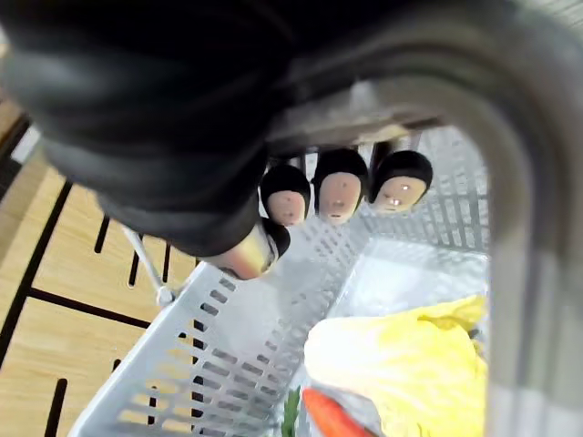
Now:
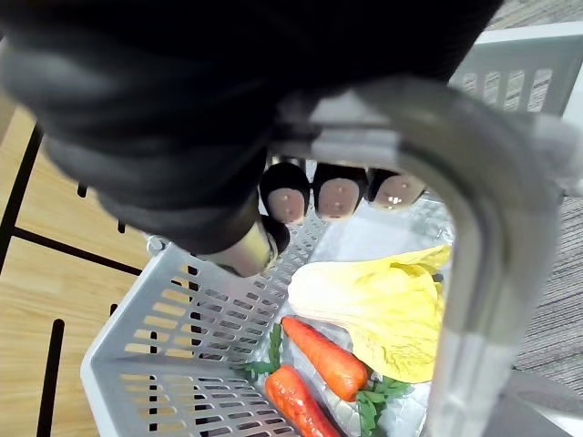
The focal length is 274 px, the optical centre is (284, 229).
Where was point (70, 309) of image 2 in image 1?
[74, 368]
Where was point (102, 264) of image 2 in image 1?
[109, 318]
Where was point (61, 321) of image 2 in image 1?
[65, 381]
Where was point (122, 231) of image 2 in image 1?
[132, 283]
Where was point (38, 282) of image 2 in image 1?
[47, 341]
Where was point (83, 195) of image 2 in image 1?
[99, 250]
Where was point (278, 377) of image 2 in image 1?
out of view
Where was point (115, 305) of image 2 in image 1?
[118, 360]
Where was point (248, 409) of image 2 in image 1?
out of view
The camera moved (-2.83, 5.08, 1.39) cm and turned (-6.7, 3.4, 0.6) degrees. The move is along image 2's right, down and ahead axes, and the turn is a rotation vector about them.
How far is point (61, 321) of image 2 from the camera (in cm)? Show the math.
In image 1: (65, 381)
Lens distortion: small
With the camera's turn undone = (65, 381) rotated by (6.7, -3.4, -0.6) degrees = (52, 350)
Parallax in y = 350 - 321 = 29 px
Pixels from centre = 350 - 229 = 121 px
Depth = (focal length · move down - pixels from centre · move ahead) / parallax = (274 · 5.08 - 121 · 1.39) / 29 = (1391.92 - 168.19) / 29 = 1223.73 / 29 = 42.2 cm
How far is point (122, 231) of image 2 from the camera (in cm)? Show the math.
In image 1: (132, 283)
Lens distortion: small
With the camera's turn undone = (132, 283) rotated by (6.7, -3.4, -0.6) degrees = (113, 253)
Parallax in y = 253 - 231 = 22 px
Pixels from centre = 253 - 229 = 24 px
Depth = (focal length · move down - pixels from centre · move ahead) / parallax = (274 · 5.08 - 24 · 1.39) / 22 = (1391.92 - 33.36) / 22 = 1358.56 / 22 = 61.8 cm
